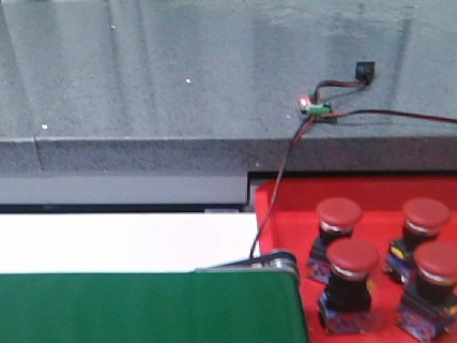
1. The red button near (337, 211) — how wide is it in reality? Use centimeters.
My estimate is 3.6 centimeters.
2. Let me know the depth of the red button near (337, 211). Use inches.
17.6 inches.
